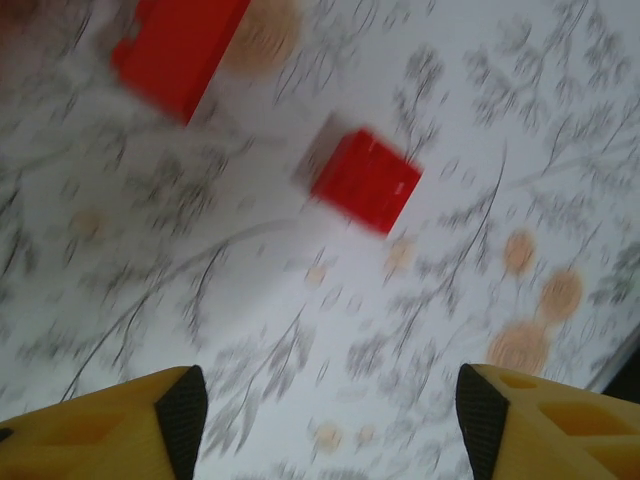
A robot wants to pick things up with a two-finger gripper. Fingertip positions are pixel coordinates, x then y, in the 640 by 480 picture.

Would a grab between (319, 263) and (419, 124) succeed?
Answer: Yes

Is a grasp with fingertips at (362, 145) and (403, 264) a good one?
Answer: No

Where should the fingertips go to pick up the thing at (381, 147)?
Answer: [[306, 145], [408, 218]]

